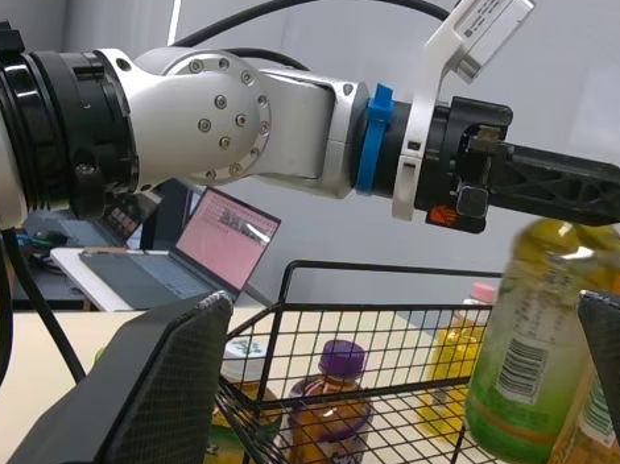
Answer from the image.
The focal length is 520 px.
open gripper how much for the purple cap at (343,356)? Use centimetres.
Maybe 3.0 cm.
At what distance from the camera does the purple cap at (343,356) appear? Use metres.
About 0.348 m from the camera.
